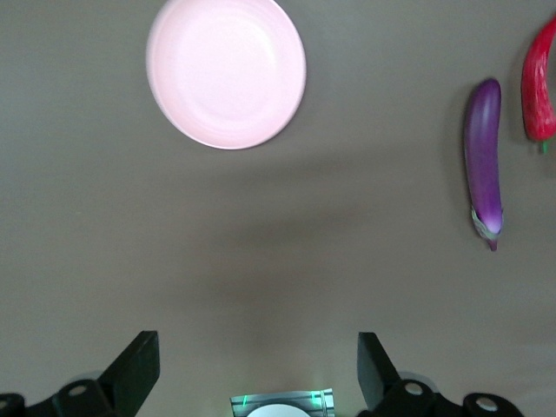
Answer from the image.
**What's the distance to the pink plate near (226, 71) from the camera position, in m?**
0.434 m.

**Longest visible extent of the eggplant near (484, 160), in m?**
0.224 m.

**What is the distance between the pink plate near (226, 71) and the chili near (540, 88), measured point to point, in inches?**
16.0 in.

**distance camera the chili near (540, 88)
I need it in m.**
0.431 m.

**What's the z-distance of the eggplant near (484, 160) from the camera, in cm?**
45.5 cm.

